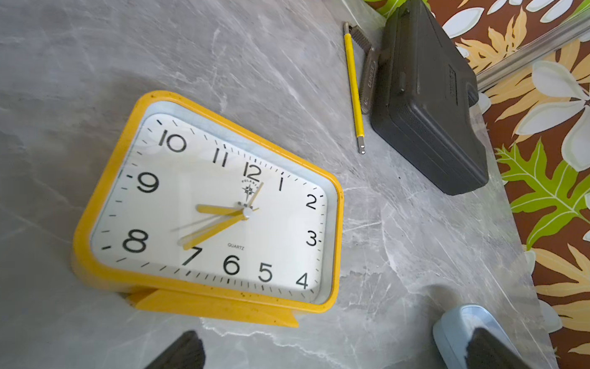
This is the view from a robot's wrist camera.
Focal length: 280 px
[INFO] point (581, 29) camera depth: 53 centimetres
[INFO] point (565, 14) camera depth: 52 centimetres
[INFO] point (216, 320) camera depth: 18 centimetres
[INFO] point (587, 248) camera depth: 49 centimetres
